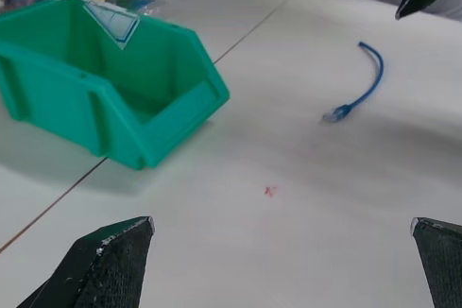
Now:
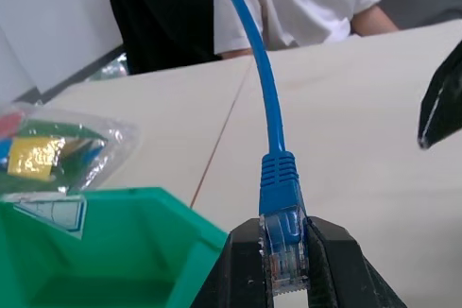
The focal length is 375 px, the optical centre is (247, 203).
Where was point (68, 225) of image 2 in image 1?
[118, 35]
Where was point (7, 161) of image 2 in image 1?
out of view
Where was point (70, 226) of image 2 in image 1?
[119, 36]
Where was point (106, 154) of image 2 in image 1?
[152, 7]
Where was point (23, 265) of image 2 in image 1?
[71, 54]
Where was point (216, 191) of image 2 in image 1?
[228, 68]
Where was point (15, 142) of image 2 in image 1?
out of view
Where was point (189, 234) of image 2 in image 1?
[200, 73]
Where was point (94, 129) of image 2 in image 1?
out of view
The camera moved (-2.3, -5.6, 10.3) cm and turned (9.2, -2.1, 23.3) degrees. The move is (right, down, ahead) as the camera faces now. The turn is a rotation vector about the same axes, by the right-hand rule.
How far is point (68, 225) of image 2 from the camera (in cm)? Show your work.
Same point in image 1: (118, 35)
Lens distortion: small
Without the rotation = (118, 35) rotated by (-9.2, 2.1, -23.3) degrees = (97, 160)
Disparity in y = 160 - 225 = -65 px
Pixels from centre = 160 - 203 = -43 px
Depth = (focal length * move down - pixels from centre * move ahead) / disparity = (375 * (-5.6) - (-43) * 10.3) / (-65) = (-2100 - (-442.9)) / (-65) = -1657.1 / (-65) = 25.5 cm
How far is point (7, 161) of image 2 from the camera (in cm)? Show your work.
Same point in image 1: out of view, so can't triangulate
Depth by eye: about 36.5 cm
